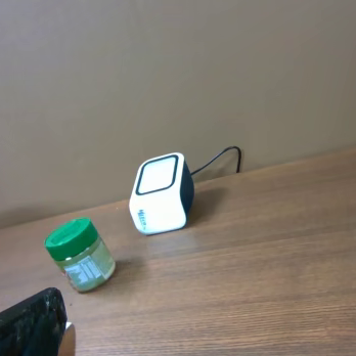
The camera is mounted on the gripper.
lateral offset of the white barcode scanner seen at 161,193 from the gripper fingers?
Left by 0.102 m
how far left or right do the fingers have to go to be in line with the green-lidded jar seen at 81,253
Left by 0.189 m
